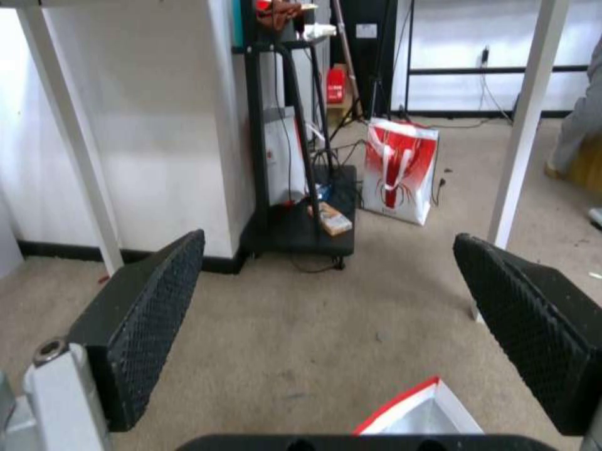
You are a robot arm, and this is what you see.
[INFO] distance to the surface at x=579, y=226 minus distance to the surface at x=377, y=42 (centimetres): -123.3
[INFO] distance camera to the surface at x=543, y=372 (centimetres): 7.8
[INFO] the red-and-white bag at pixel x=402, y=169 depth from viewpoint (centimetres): 120.6
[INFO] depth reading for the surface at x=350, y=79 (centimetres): 252.2
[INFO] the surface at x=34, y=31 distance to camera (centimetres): 76.2
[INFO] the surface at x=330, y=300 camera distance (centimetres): 94.4
